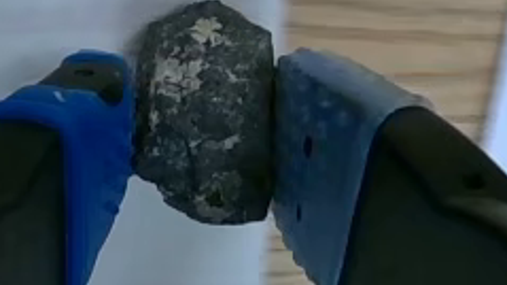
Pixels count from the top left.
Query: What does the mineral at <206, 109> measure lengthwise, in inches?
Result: I'd put the mineral at <206, 109> at 1.4 inches.
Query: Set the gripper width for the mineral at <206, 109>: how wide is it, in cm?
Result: 2.1 centimetres, roughly.
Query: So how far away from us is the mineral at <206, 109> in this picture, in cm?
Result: Roughly 12.8 centimetres.
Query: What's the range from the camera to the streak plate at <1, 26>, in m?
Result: The depth is 0.117 metres.
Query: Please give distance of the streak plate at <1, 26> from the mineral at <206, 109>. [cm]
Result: They're about 3.4 centimetres apart.
